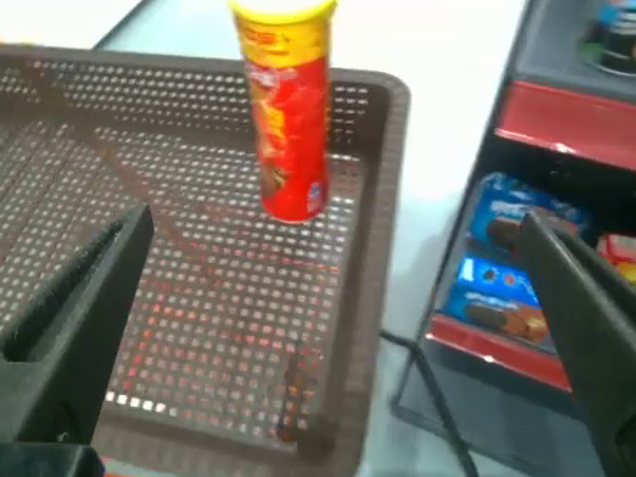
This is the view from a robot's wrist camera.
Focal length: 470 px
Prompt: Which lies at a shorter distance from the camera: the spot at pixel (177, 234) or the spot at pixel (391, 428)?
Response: the spot at pixel (177, 234)

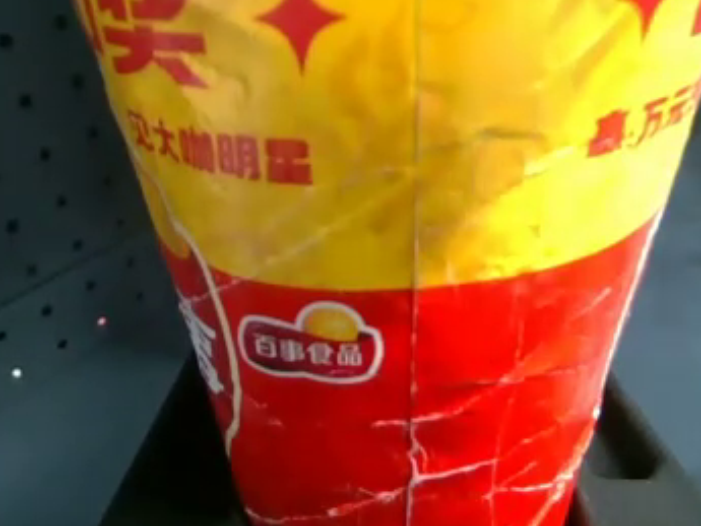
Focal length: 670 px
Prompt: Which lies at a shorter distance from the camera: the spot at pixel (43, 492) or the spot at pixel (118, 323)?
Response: the spot at pixel (43, 492)

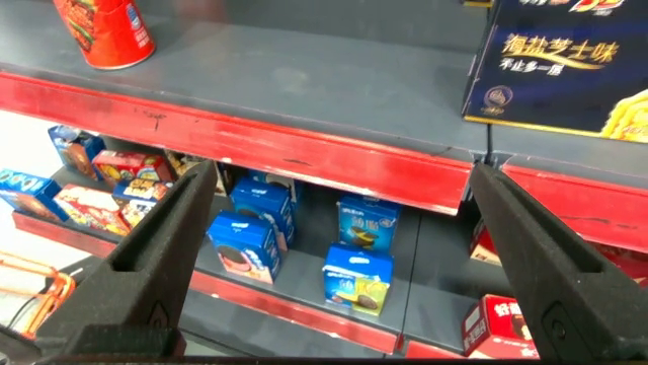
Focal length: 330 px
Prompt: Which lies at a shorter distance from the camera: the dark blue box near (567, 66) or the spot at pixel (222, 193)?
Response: the dark blue box near (567, 66)

